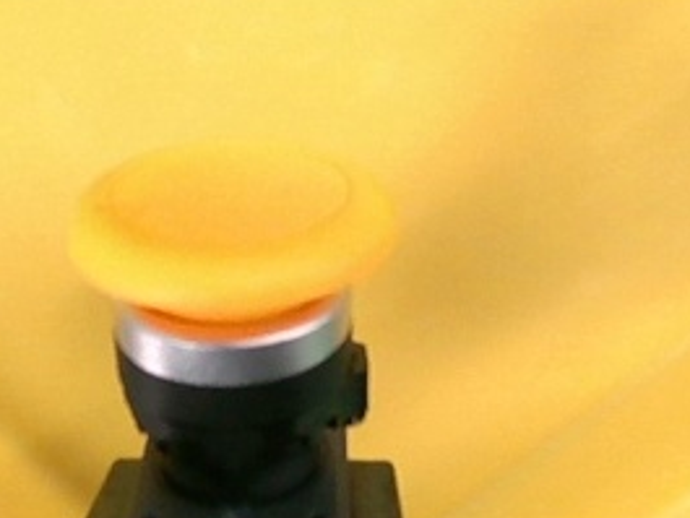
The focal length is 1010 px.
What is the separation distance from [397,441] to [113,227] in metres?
0.130

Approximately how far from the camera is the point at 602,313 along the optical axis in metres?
0.232

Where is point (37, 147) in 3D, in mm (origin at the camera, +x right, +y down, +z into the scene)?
(-63, -23, 203)

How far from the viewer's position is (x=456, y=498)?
0.246 metres

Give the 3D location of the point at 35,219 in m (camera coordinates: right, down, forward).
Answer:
(-0.065, -0.008, 0.208)

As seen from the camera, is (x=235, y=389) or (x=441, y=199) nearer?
(x=235, y=389)

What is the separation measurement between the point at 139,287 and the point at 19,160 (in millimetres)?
99

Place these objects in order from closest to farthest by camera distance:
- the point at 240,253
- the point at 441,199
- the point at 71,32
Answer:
the point at 240,253 → the point at 71,32 → the point at 441,199

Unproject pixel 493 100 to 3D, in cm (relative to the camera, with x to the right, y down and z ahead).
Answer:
(3.1, -3.3, 21.0)

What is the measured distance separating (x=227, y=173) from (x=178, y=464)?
1.51 inches

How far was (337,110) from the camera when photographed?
0.678 feet

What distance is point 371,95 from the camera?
0.678 ft

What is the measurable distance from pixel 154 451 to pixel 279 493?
0.019 meters

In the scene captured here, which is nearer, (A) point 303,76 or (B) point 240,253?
(B) point 240,253

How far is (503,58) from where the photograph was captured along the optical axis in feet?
0.680

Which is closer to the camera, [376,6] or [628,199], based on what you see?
[376,6]

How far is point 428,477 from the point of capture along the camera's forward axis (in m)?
0.242

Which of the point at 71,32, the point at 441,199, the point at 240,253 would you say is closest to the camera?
the point at 240,253

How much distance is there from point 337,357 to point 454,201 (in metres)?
0.097

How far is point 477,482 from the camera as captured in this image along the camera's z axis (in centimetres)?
24.5

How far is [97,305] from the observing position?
0.712 ft

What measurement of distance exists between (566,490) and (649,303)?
0.047 metres

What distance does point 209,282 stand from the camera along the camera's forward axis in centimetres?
11.5
